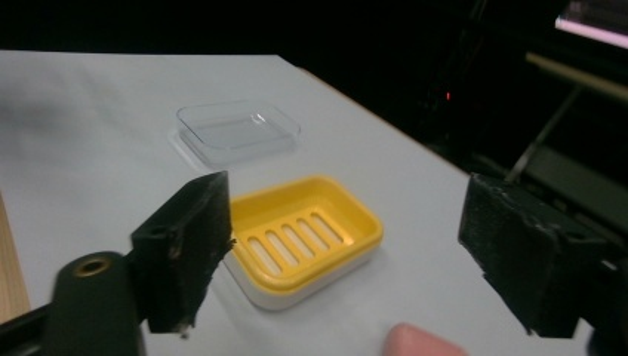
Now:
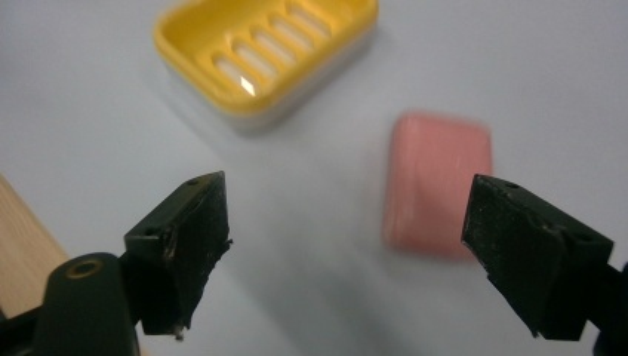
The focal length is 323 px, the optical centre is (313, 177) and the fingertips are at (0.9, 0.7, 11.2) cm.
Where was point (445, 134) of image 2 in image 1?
[434, 349]
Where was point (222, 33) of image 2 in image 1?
[260, 225]
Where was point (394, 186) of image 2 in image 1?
out of view
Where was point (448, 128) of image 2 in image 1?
[436, 344]
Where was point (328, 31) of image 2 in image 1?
[342, 241]
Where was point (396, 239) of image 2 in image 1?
out of view
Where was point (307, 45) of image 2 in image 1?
[325, 247]
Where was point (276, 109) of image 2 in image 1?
[293, 294]
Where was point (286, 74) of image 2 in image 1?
[307, 265]
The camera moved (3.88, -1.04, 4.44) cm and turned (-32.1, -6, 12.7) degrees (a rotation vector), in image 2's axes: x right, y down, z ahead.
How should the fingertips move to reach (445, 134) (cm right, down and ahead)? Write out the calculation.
Same point in image 1: (434, 349)
Lens distortion: small
Corrected for the turn = (434, 349) rotated by (32.1, 6, -12.7) degrees = (474, 126)
Shift in x = 474 − 445 = 29 px
Pixels from centre = 474 − 313 = 161 px
Depth = (focal length × move right − pixels from centre × move ahead) ÷ shift = (323 × 3.88 − 161 × 4.44) ÷ 29 = (1253.24 − 714.84) ÷ 29 = 538.4 ÷ 29 = 18.6 cm
Right of the camera = (x − centre x) × depth ÷ focal length = (445 − 313) × 18.6 ÷ 323 = 7.6 cm
Down from the camera = (y − centre y) × depth ÷ focal length = (134 − 177) × 18.6 ÷ 323 = -2.5 cm
From the fingertips = (right, down, depth) − fingertips = (7.6, -2.5, 18.6) − (0.9, 0.7, 11.2) = (6.7, -3.2, 7.4) cm
Between the fingers? no
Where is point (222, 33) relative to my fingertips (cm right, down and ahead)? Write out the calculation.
Same point in image 1: (260, 225)
Lens distortion: small
Corrected for the turn = (260, 225) rotated by (32.1, 6, -12.7) degrees = (284, 45)
Shift in x = 284 − 222 = 62 px
Pixels from centre = 284 − 313 = -29 px
Depth = (focal length × move right − pixels from centre × move ahead) ÷ shift = (323 × 3.88 − (-29) × 4.44) ÷ 62 = (1253.24 − (-128.76)) ÷ 62 = 1382 ÷ 62 = 22.3 cm
Right of the camera = (x − centre x) × depth ÷ focal length = (222 − 313) × 22.3 ÷ 323 = -6.3 cm
Down from the camera = (y − centre y) × depth ÷ focal length = (33 − 177) × 22.3 ÷ 323 = -9.9 cm
From the fingertips = (right, down, depth) − fingertips = (-6.3, -9.9, 22.3) − (0.9, 0.7, 11.2) = (-7.2, -10.6, 11.1) cm
Between the fingers? no
